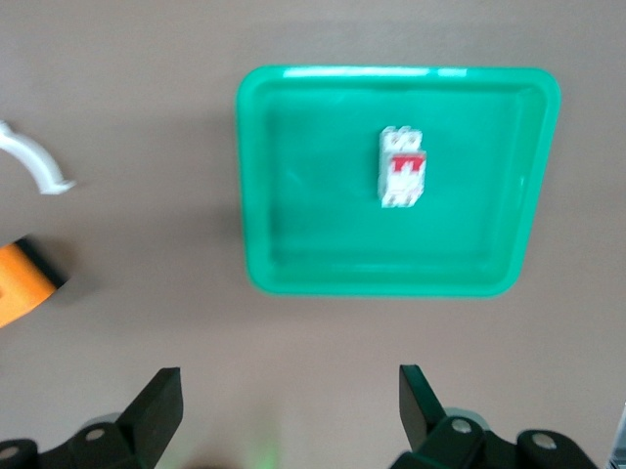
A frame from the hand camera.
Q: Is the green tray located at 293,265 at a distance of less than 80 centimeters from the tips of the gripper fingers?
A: yep
